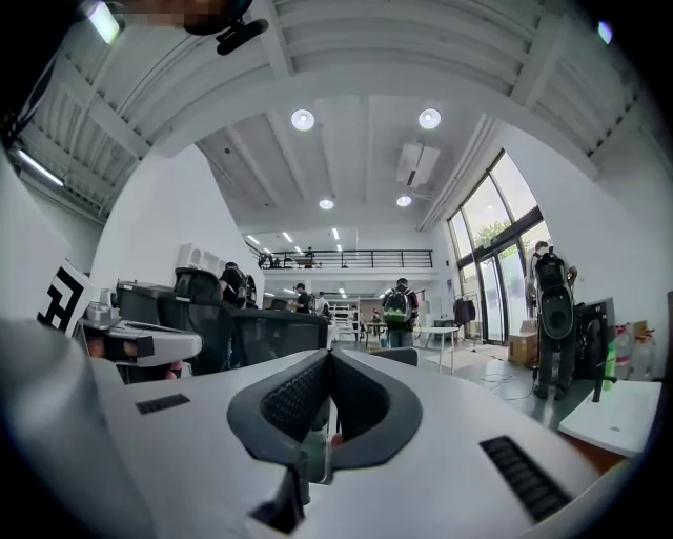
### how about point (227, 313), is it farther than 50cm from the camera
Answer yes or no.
yes

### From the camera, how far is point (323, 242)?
around 608cm

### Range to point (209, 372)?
around 67cm

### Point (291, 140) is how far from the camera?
around 349cm

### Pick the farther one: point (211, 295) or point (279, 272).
point (279, 272)

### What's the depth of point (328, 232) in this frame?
around 579cm

